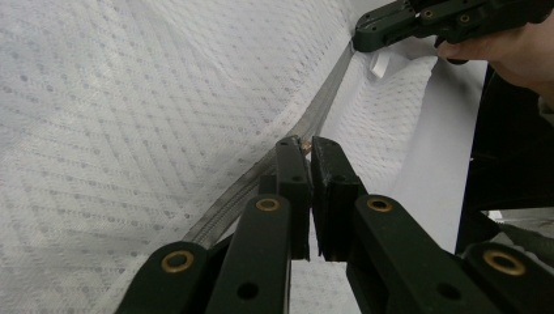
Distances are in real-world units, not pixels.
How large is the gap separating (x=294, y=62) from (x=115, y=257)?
139 millimetres

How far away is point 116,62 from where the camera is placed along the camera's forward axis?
0.392 feet

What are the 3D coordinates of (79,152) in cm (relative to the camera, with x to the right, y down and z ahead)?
(-7.3, -0.2, 10.4)

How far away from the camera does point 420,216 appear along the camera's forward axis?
8.15 inches

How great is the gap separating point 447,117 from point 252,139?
0.22 metres

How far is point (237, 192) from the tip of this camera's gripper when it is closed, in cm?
3.3

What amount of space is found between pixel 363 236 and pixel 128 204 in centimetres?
8.8

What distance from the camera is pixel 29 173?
9.5 cm

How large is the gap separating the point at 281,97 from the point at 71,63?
0.10m

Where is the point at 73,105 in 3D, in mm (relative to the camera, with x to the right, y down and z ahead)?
(-77, -20, 107)

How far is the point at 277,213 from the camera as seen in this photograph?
2.73 inches

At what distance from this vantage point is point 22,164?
0.10 meters

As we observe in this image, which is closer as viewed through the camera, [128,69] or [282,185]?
[282,185]

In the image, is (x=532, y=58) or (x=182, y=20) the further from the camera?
(x=532, y=58)

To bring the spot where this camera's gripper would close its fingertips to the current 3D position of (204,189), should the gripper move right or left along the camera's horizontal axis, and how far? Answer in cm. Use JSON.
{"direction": "left", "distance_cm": 4.0}

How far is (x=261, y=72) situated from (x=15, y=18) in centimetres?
10.4

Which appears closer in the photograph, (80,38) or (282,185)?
(282,185)

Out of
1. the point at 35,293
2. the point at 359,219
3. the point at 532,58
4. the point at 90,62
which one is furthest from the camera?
the point at 532,58

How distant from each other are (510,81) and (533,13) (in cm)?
8.6

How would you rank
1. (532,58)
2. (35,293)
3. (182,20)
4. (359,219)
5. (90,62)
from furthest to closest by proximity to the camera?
(532,58), (182,20), (90,62), (35,293), (359,219)

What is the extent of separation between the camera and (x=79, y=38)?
11.4 cm

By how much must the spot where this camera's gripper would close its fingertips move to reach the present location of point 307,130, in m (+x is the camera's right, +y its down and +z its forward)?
(0.008, -0.018, 0.054)

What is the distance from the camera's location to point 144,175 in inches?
4.50

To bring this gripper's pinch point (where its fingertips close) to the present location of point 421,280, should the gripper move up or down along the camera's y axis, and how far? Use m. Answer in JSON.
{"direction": "down", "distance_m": 0.020}

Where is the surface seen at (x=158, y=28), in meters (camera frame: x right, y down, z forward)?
(-0.056, -0.061, 0.134)

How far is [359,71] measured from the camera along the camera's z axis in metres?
0.21

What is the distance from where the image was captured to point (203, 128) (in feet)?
0.43
